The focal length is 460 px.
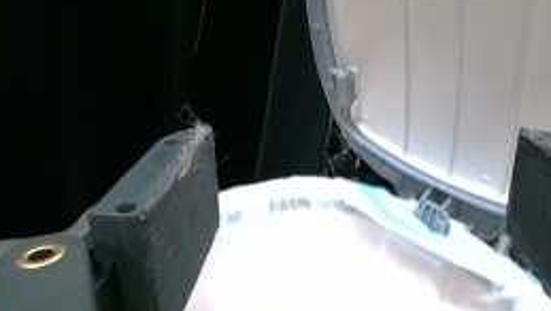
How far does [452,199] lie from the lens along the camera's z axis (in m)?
0.269

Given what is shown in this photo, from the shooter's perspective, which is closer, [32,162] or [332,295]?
[332,295]

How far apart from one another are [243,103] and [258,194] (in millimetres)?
1297

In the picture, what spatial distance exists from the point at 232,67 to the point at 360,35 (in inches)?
49.53

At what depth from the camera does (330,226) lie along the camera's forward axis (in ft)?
1.015

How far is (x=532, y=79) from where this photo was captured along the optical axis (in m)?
0.204

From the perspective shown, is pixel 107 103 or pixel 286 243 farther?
pixel 107 103

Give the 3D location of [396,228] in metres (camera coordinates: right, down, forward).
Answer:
(0.074, 0.045, 0.276)

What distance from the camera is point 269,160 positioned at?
5.213 feet

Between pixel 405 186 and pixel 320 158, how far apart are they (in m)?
1.342

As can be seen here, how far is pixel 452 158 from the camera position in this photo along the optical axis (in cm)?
26.4

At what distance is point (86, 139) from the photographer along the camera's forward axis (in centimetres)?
138.7

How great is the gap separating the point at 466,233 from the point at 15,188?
1326 mm

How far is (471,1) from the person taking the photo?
20.7 cm

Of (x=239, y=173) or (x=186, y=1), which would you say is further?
(x=239, y=173)

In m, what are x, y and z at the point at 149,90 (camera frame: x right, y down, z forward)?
(-0.377, -0.199, 1.448)

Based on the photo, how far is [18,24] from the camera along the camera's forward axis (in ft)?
3.735
